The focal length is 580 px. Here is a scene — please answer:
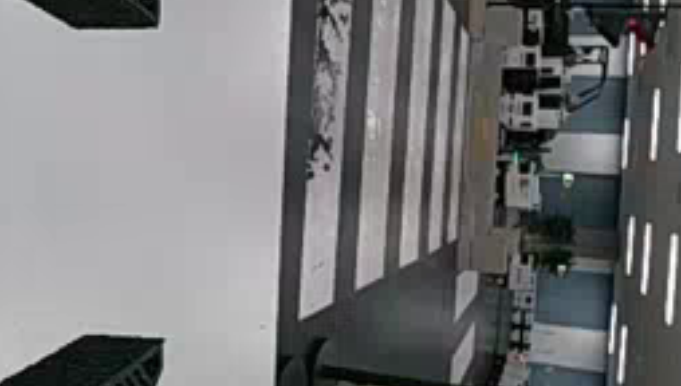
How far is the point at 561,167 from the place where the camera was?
11.345m

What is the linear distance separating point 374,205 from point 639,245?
28.241ft

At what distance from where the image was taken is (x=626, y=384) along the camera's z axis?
10.439 meters

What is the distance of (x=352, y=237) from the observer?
3157mm

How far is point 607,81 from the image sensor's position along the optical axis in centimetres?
1085.5

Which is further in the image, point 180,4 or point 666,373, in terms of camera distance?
point 666,373

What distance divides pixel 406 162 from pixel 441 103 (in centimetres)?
124.1

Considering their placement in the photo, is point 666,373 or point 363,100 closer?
point 363,100

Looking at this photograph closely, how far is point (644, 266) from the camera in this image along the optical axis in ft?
31.850

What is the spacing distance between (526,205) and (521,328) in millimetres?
4036

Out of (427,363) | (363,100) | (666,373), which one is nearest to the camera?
(363,100)

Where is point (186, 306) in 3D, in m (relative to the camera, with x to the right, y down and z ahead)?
(-0.129, 0.096, 0.500)

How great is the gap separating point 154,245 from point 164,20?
0.562 feet

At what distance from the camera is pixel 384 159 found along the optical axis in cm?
363.5

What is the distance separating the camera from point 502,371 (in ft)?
36.676

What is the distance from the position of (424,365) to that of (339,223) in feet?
9.302

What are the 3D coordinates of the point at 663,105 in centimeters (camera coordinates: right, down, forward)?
(510.0, -137.7, 883.5)

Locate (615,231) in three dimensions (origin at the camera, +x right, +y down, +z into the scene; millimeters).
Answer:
(5348, 758, 11020)

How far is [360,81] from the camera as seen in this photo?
3.099 m

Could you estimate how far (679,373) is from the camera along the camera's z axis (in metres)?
6.890

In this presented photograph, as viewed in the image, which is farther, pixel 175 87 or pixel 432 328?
pixel 432 328

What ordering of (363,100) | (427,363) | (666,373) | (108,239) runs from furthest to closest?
1. (666,373)
2. (427,363)
3. (363,100)
4. (108,239)

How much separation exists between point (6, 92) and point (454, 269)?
6.319 m
